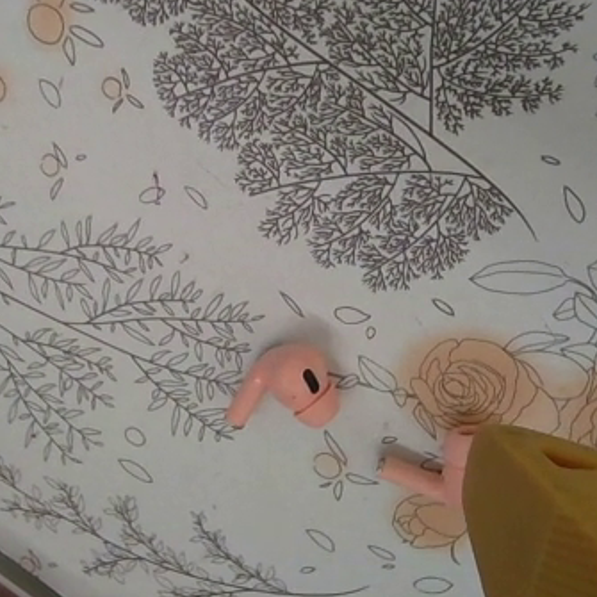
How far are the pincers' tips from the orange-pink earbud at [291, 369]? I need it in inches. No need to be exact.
3

